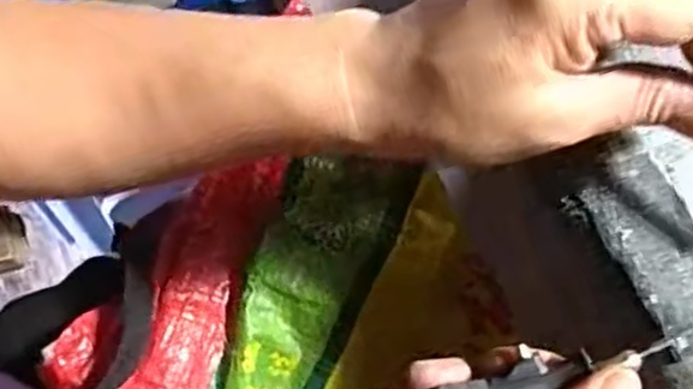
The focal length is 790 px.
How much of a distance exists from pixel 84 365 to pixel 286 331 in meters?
0.104

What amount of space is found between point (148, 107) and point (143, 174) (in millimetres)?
35

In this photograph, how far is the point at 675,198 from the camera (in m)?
0.295

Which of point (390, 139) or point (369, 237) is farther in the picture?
point (369, 237)

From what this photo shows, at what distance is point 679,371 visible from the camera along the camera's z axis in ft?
0.903

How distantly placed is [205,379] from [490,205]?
181 mm

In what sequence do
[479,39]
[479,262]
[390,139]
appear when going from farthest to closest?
1. [479,262]
2. [390,139]
3. [479,39]

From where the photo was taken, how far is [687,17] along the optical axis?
23.4cm

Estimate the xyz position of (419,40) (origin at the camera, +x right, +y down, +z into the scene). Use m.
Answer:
(0.024, -0.050, 0.260)

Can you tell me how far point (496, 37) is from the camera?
9.45 inches

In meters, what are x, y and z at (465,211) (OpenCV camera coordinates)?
(0.067, 0.010, 0.442)

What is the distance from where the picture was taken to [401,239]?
1.445ft

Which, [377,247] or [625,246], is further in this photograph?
[377,247]

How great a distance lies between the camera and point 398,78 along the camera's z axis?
0.859 feet

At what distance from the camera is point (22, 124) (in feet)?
0.959

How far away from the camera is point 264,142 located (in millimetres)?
286

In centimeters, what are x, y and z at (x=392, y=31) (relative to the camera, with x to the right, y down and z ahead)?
(1.6, -5.4, 27.0)

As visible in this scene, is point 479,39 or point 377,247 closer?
point 479,39

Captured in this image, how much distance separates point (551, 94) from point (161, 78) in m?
0.131

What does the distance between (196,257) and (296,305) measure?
0.061m

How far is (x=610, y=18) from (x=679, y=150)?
3.94 inches

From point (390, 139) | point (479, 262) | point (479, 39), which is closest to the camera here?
point (479, 39)

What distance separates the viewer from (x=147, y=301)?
0.428 m
